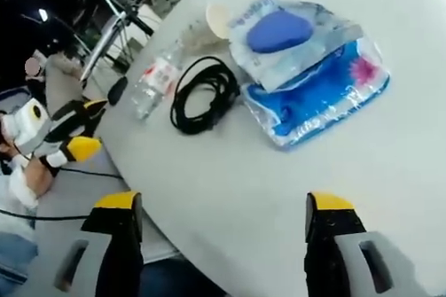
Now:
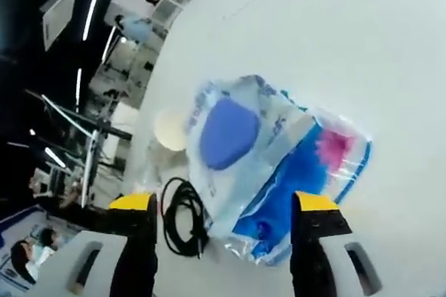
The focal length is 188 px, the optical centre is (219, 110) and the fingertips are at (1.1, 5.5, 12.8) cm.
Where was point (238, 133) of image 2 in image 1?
[290, 31]
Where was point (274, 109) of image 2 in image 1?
[332, 21]
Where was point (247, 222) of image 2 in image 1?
[277, 99]
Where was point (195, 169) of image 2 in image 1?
[238, 50]
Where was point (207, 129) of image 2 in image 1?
[258, 26]
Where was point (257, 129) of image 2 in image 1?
[311, 32]
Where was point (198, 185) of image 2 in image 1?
[240, 58]
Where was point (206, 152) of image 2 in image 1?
[253, 39]
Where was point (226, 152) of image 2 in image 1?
[276, 41]
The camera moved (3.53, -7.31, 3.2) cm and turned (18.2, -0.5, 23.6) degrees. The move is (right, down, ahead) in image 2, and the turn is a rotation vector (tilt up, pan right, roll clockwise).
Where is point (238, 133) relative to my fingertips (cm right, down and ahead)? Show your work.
Same point in image 1: (290, 31)
Lens distortion: too large to triangulate
Estimated depth ≈ 17.0 cm
Right of the camera = (x - centre x) × depth / focal length = (238 - 219) × 17.0 / 188 = 1.7 cm
Down from the camera = (y - centre y) × depth / focal length = (133 - 110) × 17.0 / 188 = 2.1 cm
From the fingertips = (right, down, depth) - fingertips = (1.7, 2.1, 17.0) - (1.1, 5.5, 12.8) = (0.6, -3.4, 4.2) cm
Is that point where the fingertips would close? no
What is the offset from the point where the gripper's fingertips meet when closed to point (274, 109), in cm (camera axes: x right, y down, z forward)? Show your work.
Same point in image 1: (332, 21)
Lens distortion: too large to triangulate
Estimated depth ≈ 13.4 cm
Right of the camera ≈ 4.1 cm
Down from the camera ≈ -0.1 cm
From the fingertips = (right, down, depth) - fingertips = (4.1, -0.1, 13.4) - (1.1, 5.5, 12.8) = (3.0, -5.6, 0.6) cm
Is that point where the fingertips would close? no
